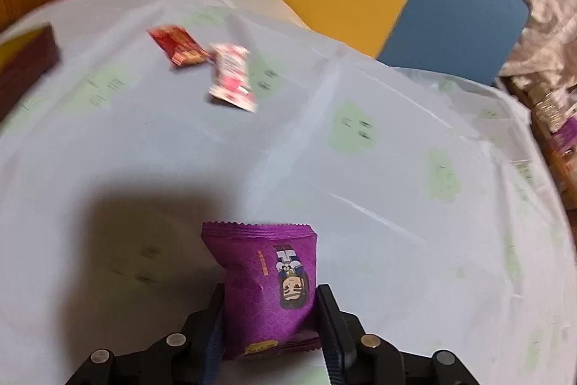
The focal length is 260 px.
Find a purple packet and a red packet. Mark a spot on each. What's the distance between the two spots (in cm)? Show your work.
Purple packet: pixel (267, 261), depth ≈ 9.5 cm
Red packet: pixel (183, 50), depth ≈ 17.6 cm
Gap in the image plane ≈ 17.4 cm
Depth gap = 17.6 - 9.5 = 8.1 cm
Distance = √(gap in the image plane² + depth gap²) = √(17.4² + 8.1²) = 19.2 cm
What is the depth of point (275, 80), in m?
0.194
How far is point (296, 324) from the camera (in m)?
0.094
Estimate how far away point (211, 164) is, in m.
0.150
